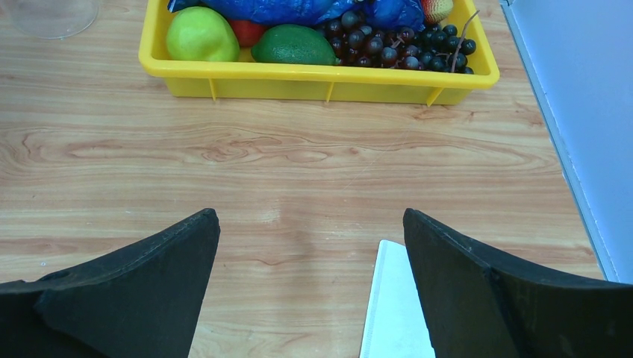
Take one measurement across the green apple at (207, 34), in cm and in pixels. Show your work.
Physical span ≈ 6.3 cm
Endpoints: (167, 34), (234, 34)
Span in the image = 234 - 167 = 67 px
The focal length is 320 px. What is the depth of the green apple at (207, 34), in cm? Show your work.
Distance = focal length · physical span / span in the image = 320 · 6.3 / 67 = 30.1 cm
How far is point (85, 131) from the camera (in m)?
0.319
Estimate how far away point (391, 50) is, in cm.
35.3
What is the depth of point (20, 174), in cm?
29.4
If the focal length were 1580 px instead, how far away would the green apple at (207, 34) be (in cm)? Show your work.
Distance = focal length · physical span / span in the image = 1580 · 6.3 / 67 = 148.6 cm
